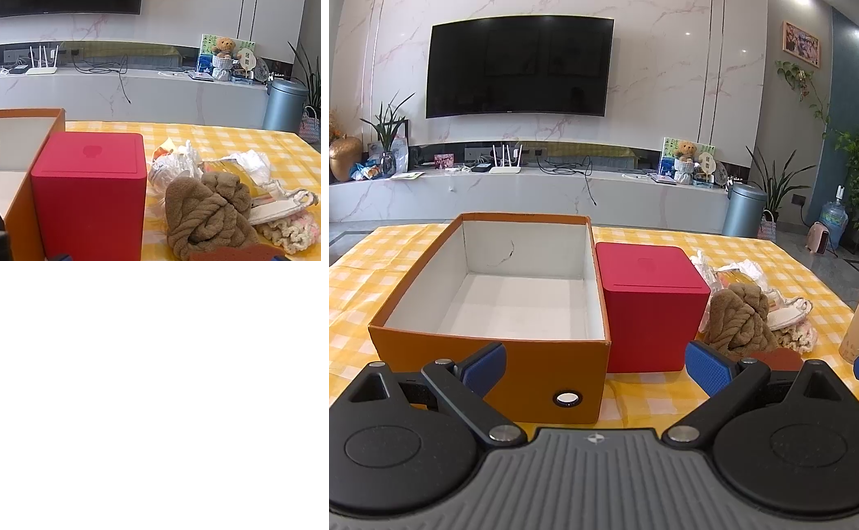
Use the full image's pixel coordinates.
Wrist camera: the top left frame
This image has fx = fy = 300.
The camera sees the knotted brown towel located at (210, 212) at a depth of 12.9 inches.
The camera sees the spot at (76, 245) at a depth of 11.5 inches.
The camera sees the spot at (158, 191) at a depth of 15.6 inches.
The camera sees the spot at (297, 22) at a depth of 75.3 inches.
